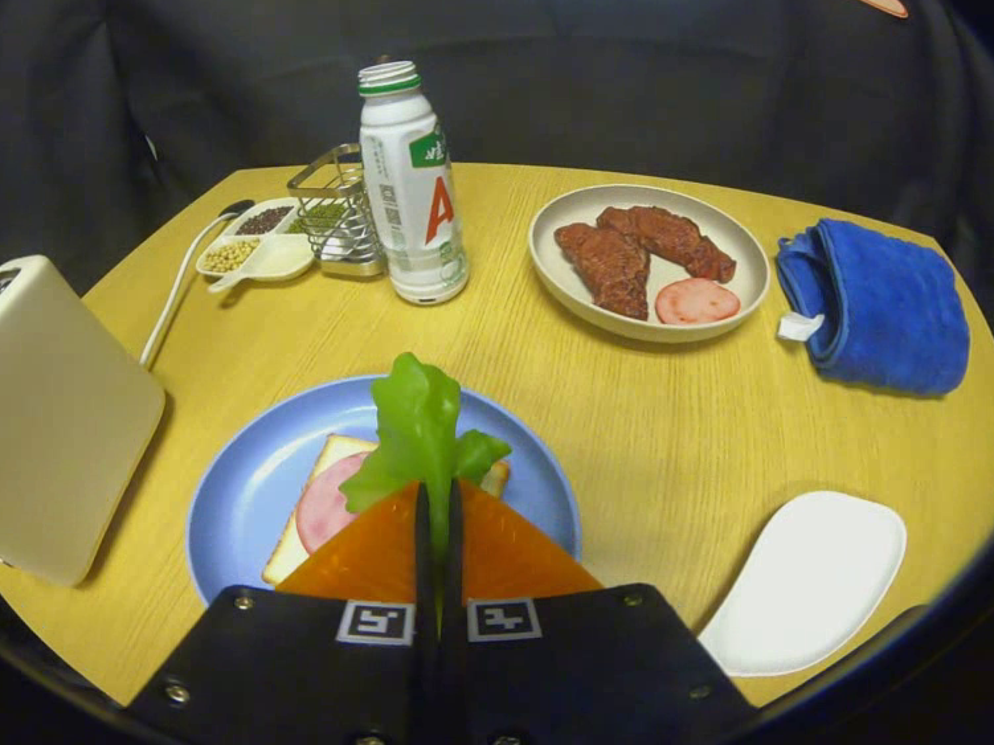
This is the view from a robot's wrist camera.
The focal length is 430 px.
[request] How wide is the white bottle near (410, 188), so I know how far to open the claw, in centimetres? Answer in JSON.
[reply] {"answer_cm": 5.6}
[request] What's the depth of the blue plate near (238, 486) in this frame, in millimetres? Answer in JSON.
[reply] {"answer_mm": 213}
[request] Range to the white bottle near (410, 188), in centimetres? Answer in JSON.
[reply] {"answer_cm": 27.1}
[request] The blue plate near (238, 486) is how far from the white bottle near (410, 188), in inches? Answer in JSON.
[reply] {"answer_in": 9.3}
